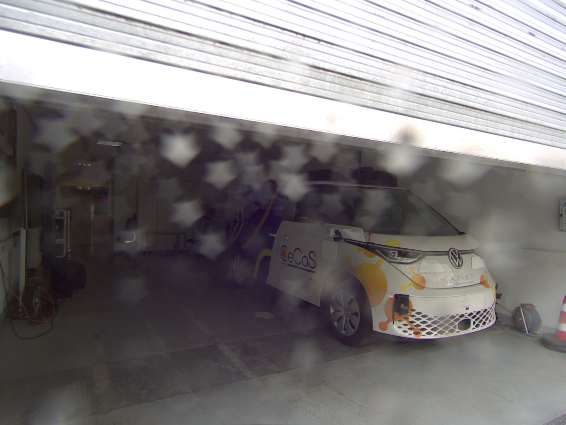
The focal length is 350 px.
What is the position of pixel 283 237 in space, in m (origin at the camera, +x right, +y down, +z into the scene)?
(0.00, 0.34, 5.01)

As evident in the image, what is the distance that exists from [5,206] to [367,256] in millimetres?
4643

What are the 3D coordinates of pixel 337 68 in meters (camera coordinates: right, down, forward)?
(0.19, -0.49, 1.24)

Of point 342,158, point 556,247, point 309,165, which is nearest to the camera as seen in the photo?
point 309,165

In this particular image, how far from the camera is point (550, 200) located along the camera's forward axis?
177 inches

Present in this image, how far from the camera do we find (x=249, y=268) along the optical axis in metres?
5.98

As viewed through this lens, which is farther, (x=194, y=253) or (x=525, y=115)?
(x=194, y=253)

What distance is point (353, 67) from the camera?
117 cm

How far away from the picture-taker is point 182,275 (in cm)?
1153

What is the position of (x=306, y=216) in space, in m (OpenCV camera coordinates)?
(0.29, 0.05, 4.39)

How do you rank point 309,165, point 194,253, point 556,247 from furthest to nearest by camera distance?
point 194,253 → point 556,247 → point 309,165

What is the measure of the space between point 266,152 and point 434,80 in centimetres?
85

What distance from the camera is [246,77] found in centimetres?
109

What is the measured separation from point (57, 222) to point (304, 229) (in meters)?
7.27

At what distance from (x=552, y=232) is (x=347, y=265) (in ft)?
9.01

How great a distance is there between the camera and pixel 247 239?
6051 mm

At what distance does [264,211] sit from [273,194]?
4.57 metres

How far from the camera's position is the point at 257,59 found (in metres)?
1.08

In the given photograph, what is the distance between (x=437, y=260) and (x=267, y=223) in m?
2.60

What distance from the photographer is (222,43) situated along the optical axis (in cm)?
101

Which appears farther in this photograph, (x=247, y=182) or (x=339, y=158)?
(x=339, y=158)

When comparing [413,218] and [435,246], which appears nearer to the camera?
[435,246]

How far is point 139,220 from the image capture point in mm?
10962
